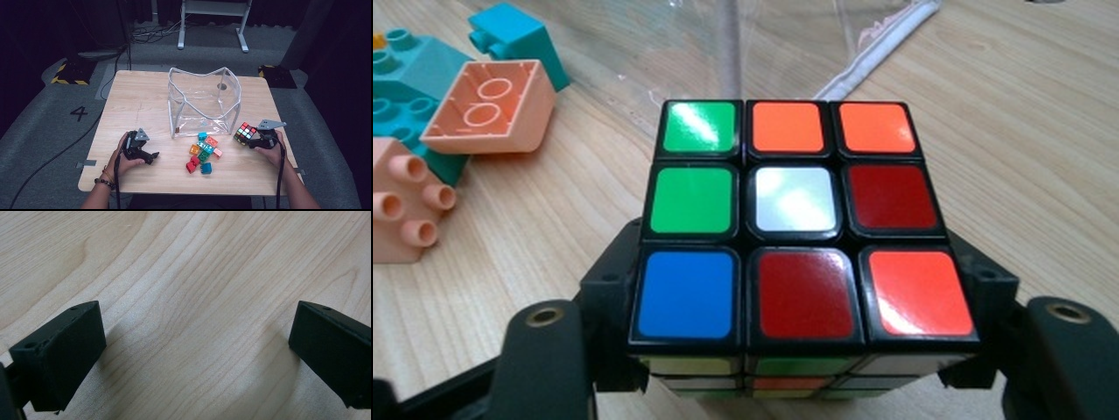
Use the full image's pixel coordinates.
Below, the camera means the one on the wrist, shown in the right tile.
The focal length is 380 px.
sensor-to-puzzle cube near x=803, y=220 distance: 0.072 metres
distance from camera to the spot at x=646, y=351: 0.060 metres
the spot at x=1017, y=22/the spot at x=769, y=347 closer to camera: the spot at x=769, y=347
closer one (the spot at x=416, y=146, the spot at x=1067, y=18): the spot at x=416, y=146
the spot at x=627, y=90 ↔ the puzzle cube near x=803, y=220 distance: 0.152 metres
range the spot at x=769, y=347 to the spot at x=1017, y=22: 0.276 metres
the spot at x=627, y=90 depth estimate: 0.192 metres
